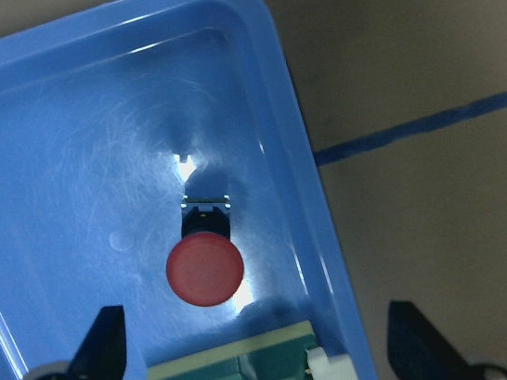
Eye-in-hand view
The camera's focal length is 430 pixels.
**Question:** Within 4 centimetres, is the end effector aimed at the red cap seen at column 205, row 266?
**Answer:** yes

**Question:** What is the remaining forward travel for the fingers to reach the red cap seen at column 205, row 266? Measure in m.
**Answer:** ~0.050 metres

